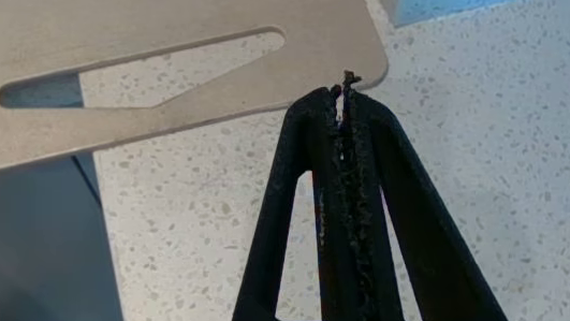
(1) depth of the spot at pixel (199, 195)
Answer in m.
Solution: 0.331
(2) Depth of the spot at pixel (16, 273) from the viewer in m?
Solution: 0.610
(3) I want to know how far the spot at pixel (487, 231) is from the camera. Answer in m.
Solution: 0.330
(4) Please give distance of the spot at pixel (561, 19) from the spot at pixel (487, 231). Answer in m.
Solution: 0.136
(5) What's the distance from my viewpoint to the spot at pixel (521, 158) in m?
Solution: 0.347
(6) What's the straight distance from the spot at pixel (536, 216) over to the spot at pixel (198, 176) in m?
Solution: 0.164
